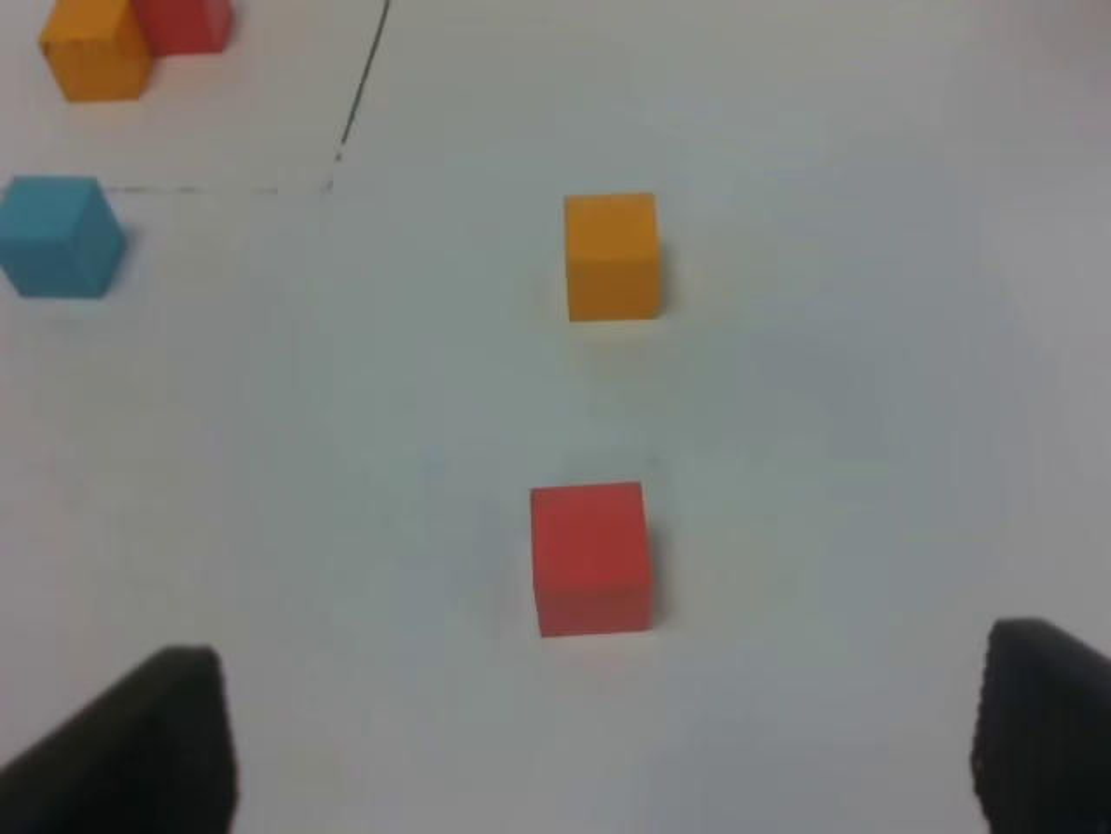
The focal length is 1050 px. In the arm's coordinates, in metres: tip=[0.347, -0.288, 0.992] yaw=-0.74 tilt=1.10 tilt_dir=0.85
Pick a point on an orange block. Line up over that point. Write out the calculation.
Orange block: pixel (611, 256)
Going straight down, the gripper lands: below the picture
Offset right in the picture ≈ 0.023 m
Offset up in the picture ≈ 0.271 m
Picture right, in the arm's axes = (cos(yaw), sin(yaw)) = (cos(-0.74), sin(-0.74)) = (0.738, -0.674)
Picture up, in the arm's axes = (-sin(yaw), cos(yaw)) = (0.674, 0.738)
Move = offset right · picture right + offset up · picture up = 0.023 · (0.738, -0.674) + 0.271 · (0.674, 0.738) = (0.200, 0.184) m
Target = tip + move = (0.347, -0.288) + (0.200, 0.184) = (0.547, -0.104) m
Length of the move = √(0.200² + 0.184²) = 0.272 m
Lined up to begin with (within 0.02 m)? 0.272 ≥ 0.02, so no
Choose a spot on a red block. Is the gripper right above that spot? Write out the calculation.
Red block: pixel (591, 556)
Going straight down, the gripper lands: below the picture
Offset right in the picture ≈ 0.011 m
Offset up in the picture ≈ 0.133 m
Picture right, in the arm's axes = (cos(yaw), sin(yaw)) = (cos(-0.74), sin(-0.74)) = (0.738, -0.674)
Picture up, in the arm's axes = (-sin(yaw), cos(yaw)) = (0.674, 0.738)
Move = offset right · picture right + offset up · picture up = 0.011 · (0.738, -0.674) + 0.133 · (0.674, 0.738) = (0.098, 0.091) m
Target = tip + move = (0.347, -0.288) + (0.098, 0.091) = (0.445, -0.197) m
Length of the move = √(0.098² + 0.091²) = 0.134 m
Lined up (within 0.02 m)? 0.134 ≥ 0.02, so no
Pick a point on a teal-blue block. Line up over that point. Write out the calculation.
Teal-blue block: pixel (61, 235)
Going straight down, the gripper lands: below the picture
Offset right in the picture ≈ -0.200 m
Offset up in the picture ≈ 0.286 m
Picture right, in the arm's axes = (cos(yaw), sin(yaw)) = (cos(-0.74), sin(-0.74)) = (0.738, -0.674)
Picture up, in the arm's axes = (-sin(yaw), cos(yaw)) = (0.674, 0.738)
Move = offset right · picture right + offset up · picture up = -0.200 · (0.738, -0.674) + 0.286 · (0.674, 0.738) = (0.045, 0.346) m
Target = tip + move = (0.347, -0.288) + (0.045, 0.346) = (0.392, 0.058) m
Length of the move = √(0.045² + 0.346²) = 0.349 m
Lined up to begin with (within 0.02 m)? 0.349 ≥ 0.02, so no
